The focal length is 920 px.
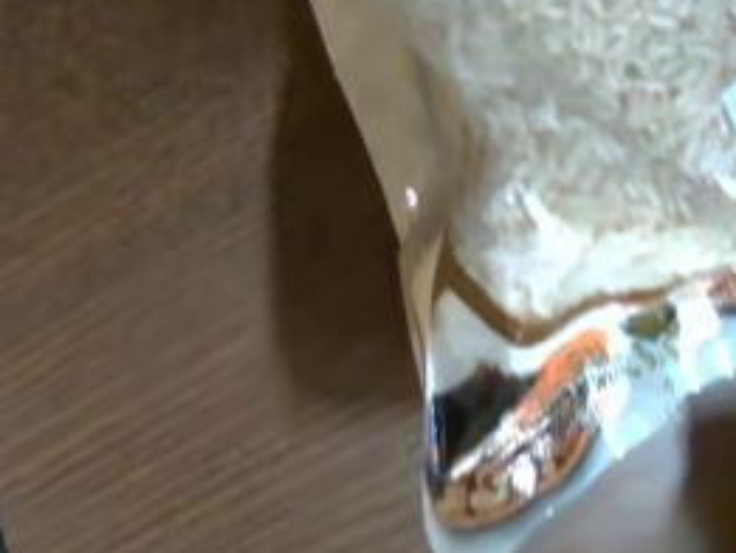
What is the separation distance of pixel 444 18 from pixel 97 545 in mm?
116

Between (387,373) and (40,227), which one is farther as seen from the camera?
(387,373)

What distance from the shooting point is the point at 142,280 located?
0.522 feet

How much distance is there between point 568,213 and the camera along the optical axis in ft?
0.42

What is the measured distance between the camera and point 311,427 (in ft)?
0.57

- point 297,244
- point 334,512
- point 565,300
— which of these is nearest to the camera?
point 565,300

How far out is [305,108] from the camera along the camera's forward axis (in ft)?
0.50

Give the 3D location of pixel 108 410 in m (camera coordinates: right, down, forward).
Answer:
(-0.044, 0.023, 0.167)

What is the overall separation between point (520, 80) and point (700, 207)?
3.8cm

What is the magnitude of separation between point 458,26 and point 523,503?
84 millimetres

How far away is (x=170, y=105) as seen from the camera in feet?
0.49

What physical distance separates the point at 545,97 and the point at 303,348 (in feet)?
0.22

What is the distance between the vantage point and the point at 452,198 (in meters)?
0.13

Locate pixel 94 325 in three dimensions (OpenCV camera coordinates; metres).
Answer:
(-0.045, 0.008, 0.161)

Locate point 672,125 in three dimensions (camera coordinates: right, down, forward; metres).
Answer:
(0.047, -0.023, 0.137)

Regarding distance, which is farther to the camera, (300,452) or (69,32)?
(300,452)

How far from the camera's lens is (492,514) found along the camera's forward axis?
159mm

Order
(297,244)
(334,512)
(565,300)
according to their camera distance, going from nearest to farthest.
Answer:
(565,300) < (297,244) < (334,512)

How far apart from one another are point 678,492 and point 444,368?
0.08 metres

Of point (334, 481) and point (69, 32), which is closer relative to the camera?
point (69, 32)

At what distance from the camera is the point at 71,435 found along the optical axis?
16.7 centimetres

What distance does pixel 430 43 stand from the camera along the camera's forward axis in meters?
0.12

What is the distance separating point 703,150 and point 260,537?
109 mm
